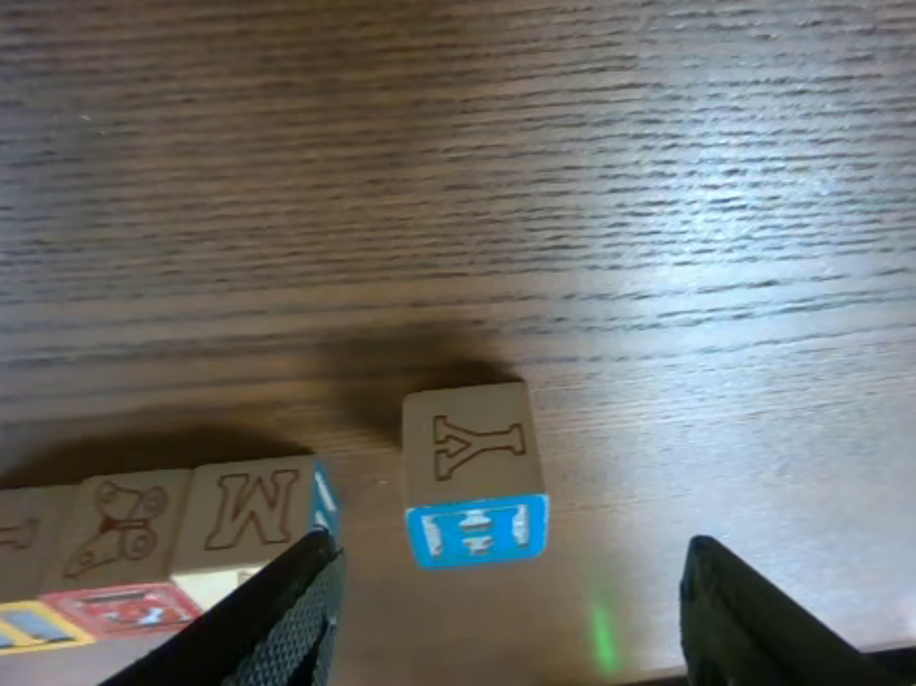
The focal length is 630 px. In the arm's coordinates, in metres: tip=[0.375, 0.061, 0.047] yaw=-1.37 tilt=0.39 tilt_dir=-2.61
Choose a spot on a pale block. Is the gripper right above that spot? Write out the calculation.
Pale block: pixel (478, 501)
Where the gripper would land: (475, 312)
Gap right in the picture ≈ -0.003 m
Gap up in the picture ≈ -0.021 m
Picture right, in the arm's axes = (cos(yaw), sin(yaw)) = (cos(-1.37), sin(-1.37)) = (0.199, -0.980)
Picture up, in the arm's axes = (-sin(yaw), cos(yaw)) = (0.980, 0.199)
Move = gap right · picture right + gap up · picture up = -0.003 · (0.199, -0.980) + (-0.021) · (0.980, 0.199) = (-0.021, -0.001) m
Goal = tip + move = (0.375, 0.061) + (-0.021, -0.001) = (0.354, 0.060) m
Distance to move = √((-0.021)² + (-0.001)²) = 0.021 m
Lined up (within 0.02 m)? 0.021 ≥ 0.02, so no
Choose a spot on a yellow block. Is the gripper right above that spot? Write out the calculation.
Yellow block: pixel (0, 628)
Where the gripper would land: (475, 312)
Gap right in the picture ≈ -0.118 m
Gap up in the picture ≈ -0.063 m
Picture right, in the arm's axes = (cos(yaw), sin(yaw)) = (cos(-1.37), sin(-1.37)) = (0.199, -0.980)
Picture up, in the arm's axes = (-sin(yaw), cos(yaw)) = (0.980, 0.199)
Move = gap right · picture right + gap up · picture up = -0.118 · (0.199, -0.980) + (-0.063) · (0.980, 0.199) = (-0.085, 0.103) m
Goal = tip + move = (0.375, 0.061) + (-0.085, 0.103) = (0.290, 0.164) m
Distance to move = √((-0.085)² + 0.103²) = 0.134 m
Lined up (within 0.02 m)? 0.134 ≥ 0.02, so no
